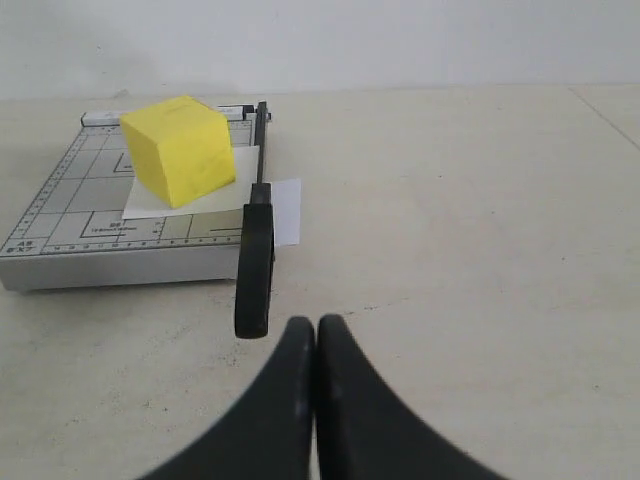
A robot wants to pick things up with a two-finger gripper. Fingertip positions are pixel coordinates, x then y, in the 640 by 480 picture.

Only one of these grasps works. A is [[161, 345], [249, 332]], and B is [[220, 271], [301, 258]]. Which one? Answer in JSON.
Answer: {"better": "B", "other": "finger_hits_object"}

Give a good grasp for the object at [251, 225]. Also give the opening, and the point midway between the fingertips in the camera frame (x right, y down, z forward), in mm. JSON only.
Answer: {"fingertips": [[226, 290], [293, 287]], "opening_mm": 41, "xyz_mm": [-36, 43, 305]}

